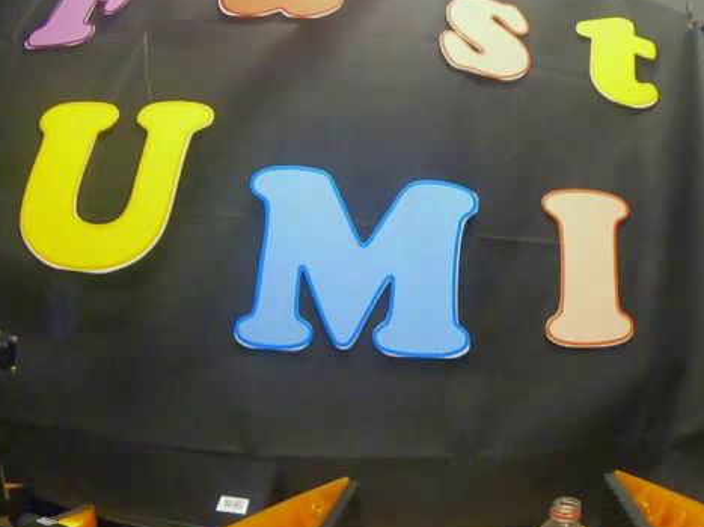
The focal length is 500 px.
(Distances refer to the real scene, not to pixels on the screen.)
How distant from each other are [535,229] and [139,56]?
770 mm

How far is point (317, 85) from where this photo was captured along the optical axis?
2.425ft

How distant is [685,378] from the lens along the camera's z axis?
693 mm

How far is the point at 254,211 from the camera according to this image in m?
0.684

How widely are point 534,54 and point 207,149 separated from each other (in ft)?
2.075

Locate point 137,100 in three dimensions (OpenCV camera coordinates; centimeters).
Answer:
(-37.0, -29.9, 70.2)

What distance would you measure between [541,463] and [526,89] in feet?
2.414

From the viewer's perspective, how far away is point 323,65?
0.749m

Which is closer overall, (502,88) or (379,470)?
(379,470)

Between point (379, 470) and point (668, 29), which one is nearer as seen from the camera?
point (379, 470)

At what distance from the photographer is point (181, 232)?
66.8 cm

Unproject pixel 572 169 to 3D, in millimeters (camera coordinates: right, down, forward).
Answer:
(373, -191, 760)

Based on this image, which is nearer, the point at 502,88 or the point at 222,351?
the point at 222,351

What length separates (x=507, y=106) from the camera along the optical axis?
774 mm

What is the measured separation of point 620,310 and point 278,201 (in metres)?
0.585

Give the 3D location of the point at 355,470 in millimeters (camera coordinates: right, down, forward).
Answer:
(-10, 329, 628)

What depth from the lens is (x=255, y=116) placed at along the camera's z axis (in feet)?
2.346

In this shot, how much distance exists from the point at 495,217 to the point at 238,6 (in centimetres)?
64.9

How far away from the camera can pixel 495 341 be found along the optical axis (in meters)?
0.682

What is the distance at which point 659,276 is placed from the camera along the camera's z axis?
2.417 feet

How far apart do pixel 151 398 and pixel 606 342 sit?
71.4cm
